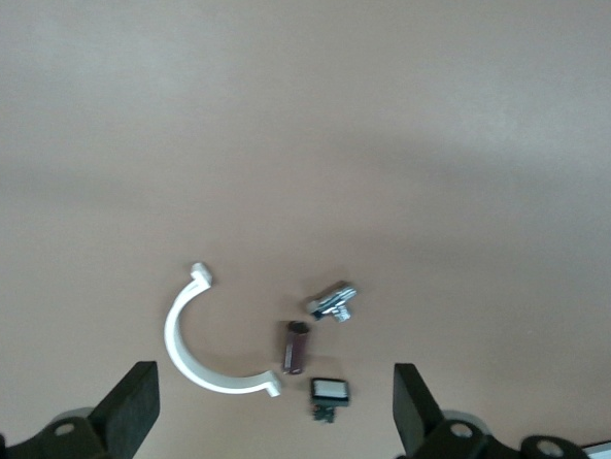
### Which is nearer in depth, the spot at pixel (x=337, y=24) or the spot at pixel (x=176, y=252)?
The spot at pixel (x=337, y=24).

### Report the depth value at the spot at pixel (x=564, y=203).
47.6 cm.

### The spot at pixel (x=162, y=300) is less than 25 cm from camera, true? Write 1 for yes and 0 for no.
0

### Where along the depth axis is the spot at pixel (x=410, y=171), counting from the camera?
45.5 cm.

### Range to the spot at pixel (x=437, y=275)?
49.5 cm.

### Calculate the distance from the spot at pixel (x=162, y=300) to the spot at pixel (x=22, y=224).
18.0 cm.

